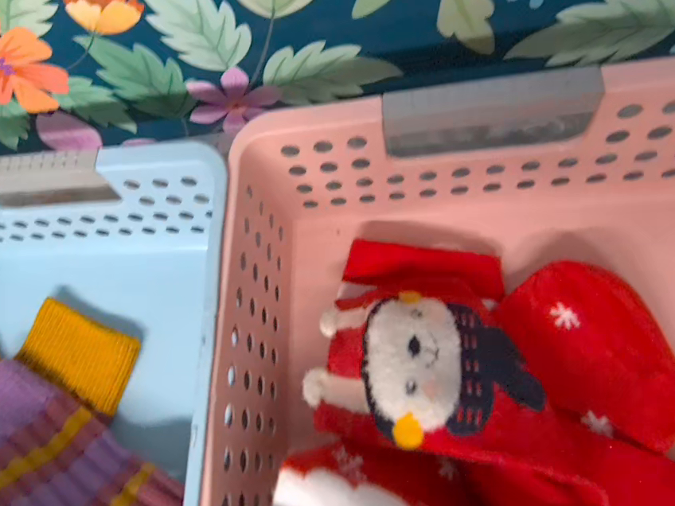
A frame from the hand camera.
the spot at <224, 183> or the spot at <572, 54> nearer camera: The spot at <224, 183>.
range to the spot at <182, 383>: 27.7 cm.
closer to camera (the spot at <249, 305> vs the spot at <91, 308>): The spot at <249, 305>.
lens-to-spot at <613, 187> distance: 27.6 cm.
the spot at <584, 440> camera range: 22.9 cm.
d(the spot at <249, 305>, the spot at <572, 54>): 21.9 cm.
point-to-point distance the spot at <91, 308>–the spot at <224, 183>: 13.6 cm.
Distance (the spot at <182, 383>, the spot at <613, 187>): 22.8 cm.
